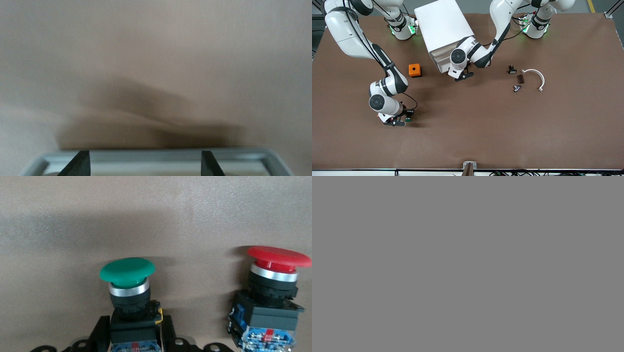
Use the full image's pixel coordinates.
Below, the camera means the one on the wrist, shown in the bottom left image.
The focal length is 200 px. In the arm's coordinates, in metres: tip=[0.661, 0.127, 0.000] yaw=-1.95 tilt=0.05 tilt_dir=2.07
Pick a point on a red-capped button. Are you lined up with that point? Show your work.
Red-capped button: pixel (275, 263)
Where the gripper would land: (135, 326)
Offset right in the image ≈ 0.097 m
Offset up in the image ≈ 0.056 m
Image right, in the arm's axes = (cos(yaw), sin(yaw)) = (cos(-1.95), sin(-1.95)) = (-0.370, -0.929)
Image up, in the arm's axes = (-sin(yaw), cos(yaw)) = (0.929, -0.370)
Move = offset right × image right + offset up × image up = 0.097 × (-0.370, -0.929) + 0.056 × (0.929, -0.370) = (0.016, -0.111) m
Goal = tip + move = (0.661, 0.127) + (0.016, -0.111) = (0.677, 0.016) m
Length of the move = √(0.016² + (-0.111)²) = 0.112 m
Lined up (within 0.02 m)? 0.112 ≥ 0.02, so no
